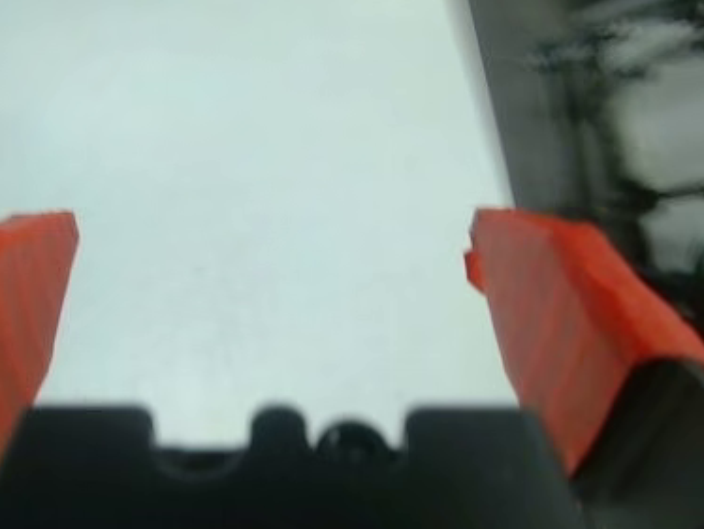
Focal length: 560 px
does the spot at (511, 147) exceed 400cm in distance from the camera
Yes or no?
no
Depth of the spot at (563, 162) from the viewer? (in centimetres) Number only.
278.6
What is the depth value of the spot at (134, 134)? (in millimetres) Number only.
285
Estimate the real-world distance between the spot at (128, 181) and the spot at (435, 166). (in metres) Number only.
0.314
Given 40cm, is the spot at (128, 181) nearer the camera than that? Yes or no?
yes
